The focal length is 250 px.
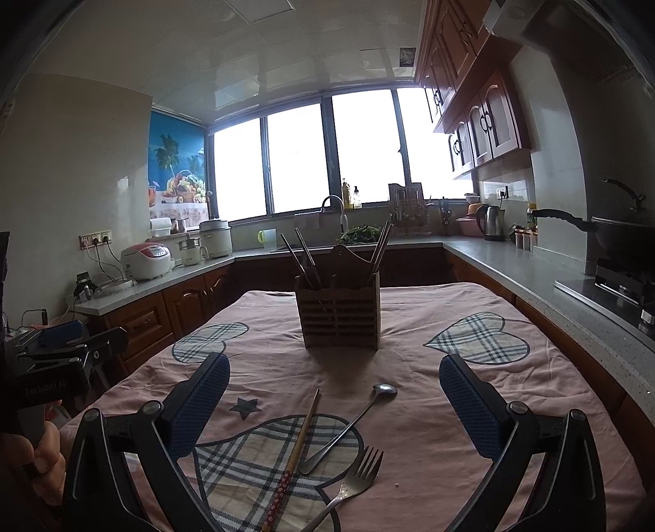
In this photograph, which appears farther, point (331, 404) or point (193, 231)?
point (193, 231)

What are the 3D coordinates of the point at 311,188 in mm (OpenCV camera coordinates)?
(-202, -858, 2244)

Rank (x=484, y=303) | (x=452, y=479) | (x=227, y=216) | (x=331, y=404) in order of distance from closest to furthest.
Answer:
(x=452, y=479) < (x=331, y=404) < (x=484, y=303) < (x=227, y=216)

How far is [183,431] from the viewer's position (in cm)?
6.3

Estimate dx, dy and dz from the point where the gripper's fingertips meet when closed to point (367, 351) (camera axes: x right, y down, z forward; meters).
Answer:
(0.060, 0.089, 0.301)

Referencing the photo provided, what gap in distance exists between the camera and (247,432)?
256 mm

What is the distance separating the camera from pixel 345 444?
0.233 meters

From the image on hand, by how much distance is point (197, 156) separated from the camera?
2.122 meters

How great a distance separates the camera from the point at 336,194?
2179 millimetres

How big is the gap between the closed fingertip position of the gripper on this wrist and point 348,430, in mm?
184

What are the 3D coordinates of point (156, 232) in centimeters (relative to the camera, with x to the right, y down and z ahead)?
(-133.8, -36.8, 154.8)

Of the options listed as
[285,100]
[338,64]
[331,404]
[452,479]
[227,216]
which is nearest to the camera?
[452,479]

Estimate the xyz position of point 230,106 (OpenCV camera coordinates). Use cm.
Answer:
(-102.6, -175.2, 193.0)

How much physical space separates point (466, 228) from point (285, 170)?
170.1cm

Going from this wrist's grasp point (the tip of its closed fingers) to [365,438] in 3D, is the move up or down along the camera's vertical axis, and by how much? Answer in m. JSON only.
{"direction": "down", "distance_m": 0.138}

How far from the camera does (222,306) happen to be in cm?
156.3

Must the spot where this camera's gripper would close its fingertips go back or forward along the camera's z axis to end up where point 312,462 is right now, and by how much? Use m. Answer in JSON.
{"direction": "forward", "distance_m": 0.081}

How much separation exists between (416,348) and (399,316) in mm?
149

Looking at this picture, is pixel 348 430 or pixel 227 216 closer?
pixel 348 430

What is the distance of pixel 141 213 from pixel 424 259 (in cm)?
196.9

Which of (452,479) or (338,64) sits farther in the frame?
(338,64)

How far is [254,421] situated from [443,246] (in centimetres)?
140.2

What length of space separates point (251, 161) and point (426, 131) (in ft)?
5.689

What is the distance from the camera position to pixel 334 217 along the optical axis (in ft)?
6.641

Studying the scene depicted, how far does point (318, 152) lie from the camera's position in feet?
7.037

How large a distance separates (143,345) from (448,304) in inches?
49.15

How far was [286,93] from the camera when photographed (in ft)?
6.244
